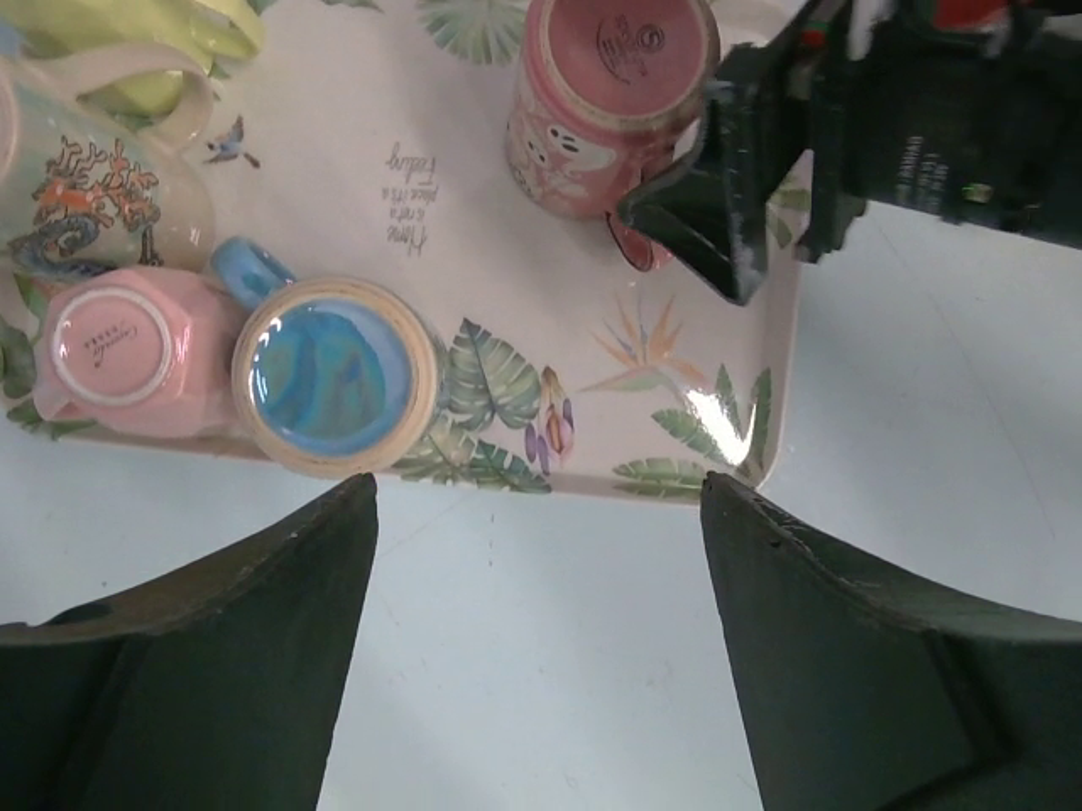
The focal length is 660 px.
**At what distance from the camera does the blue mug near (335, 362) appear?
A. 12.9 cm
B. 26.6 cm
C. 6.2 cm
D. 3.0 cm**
B

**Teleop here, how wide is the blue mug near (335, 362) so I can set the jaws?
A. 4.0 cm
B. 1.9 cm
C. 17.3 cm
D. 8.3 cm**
D

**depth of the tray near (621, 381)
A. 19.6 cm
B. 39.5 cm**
B

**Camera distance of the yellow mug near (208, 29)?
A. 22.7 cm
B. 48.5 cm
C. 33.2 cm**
C

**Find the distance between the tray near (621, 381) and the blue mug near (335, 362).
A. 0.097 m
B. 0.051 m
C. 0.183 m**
C

